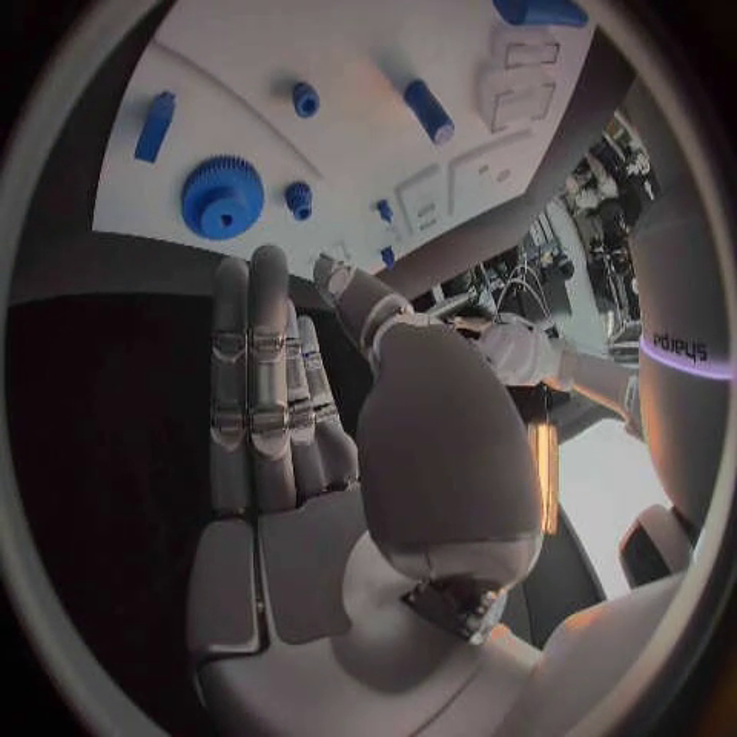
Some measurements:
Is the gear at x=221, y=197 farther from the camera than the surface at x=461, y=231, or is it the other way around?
the surface at x=461, y=231
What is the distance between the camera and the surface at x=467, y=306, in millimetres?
roughly 1560 mm
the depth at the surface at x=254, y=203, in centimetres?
roughly 12.0 cm
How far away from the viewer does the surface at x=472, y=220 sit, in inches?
roughly 12.5 in
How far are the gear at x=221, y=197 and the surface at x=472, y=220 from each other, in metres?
roughly 0.392 m
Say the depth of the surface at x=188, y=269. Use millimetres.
roughly 160 mm
